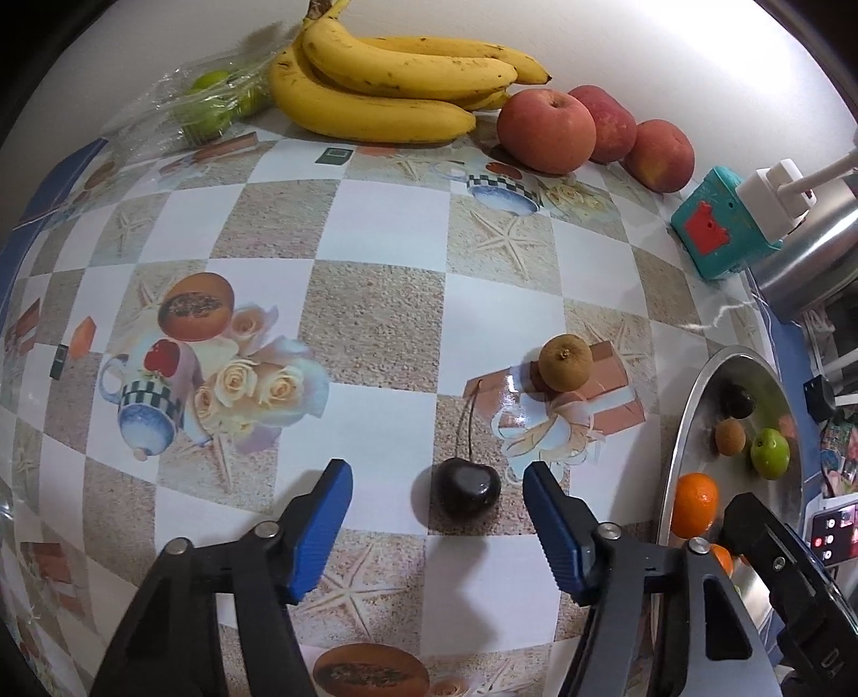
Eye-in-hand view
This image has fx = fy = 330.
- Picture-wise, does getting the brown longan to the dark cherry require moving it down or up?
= down
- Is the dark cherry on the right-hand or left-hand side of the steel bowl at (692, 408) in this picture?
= left
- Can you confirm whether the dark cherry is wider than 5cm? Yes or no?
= no
